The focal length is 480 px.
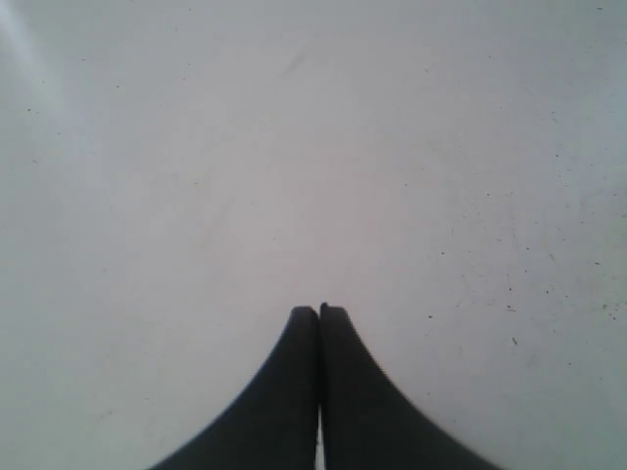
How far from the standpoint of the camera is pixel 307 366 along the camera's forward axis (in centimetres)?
8.7

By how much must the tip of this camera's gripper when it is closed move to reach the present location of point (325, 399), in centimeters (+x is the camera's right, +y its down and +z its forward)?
(0.1, 0.2, -3.2)

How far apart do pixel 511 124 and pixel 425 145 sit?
6.4 centimetres

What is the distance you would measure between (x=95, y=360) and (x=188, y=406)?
5.5 cm

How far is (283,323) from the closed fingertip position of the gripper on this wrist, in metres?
0.130

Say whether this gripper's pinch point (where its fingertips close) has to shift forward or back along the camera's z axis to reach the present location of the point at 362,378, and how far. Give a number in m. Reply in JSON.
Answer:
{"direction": "back", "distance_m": 0.037}

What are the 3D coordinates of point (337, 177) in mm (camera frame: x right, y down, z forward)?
(17, -23, 315)

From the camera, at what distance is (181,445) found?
0.211 metres

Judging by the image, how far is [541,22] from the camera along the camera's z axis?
434 mm

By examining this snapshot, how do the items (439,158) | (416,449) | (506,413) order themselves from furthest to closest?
(439,158)
(506,413)
(416,449)

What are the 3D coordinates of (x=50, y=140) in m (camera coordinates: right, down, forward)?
(-0.193, -0.054, 0.359)

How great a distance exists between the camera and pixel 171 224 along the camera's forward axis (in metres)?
0.296

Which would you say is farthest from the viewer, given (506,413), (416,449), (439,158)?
(439,158)

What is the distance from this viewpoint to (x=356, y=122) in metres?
0.353

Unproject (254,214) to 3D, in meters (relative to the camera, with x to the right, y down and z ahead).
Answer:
(-0.036, 0.001, 0.297)

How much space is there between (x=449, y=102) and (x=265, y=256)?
0.189 meters

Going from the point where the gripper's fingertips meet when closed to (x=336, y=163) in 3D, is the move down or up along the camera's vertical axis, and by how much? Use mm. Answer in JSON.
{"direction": "up", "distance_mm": 66}

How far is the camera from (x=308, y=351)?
0.092 meters

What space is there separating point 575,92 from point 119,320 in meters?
0.345

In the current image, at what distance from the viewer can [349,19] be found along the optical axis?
460 millimetres

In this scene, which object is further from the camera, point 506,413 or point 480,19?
point 480,19

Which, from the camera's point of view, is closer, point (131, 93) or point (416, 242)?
point (416, 242)

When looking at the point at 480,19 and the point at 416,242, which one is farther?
the point at 480,19

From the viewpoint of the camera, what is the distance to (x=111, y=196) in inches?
12.44

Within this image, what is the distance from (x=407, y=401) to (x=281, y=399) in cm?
2.0

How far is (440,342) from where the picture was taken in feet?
0.767

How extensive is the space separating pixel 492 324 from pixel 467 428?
2.09 inches
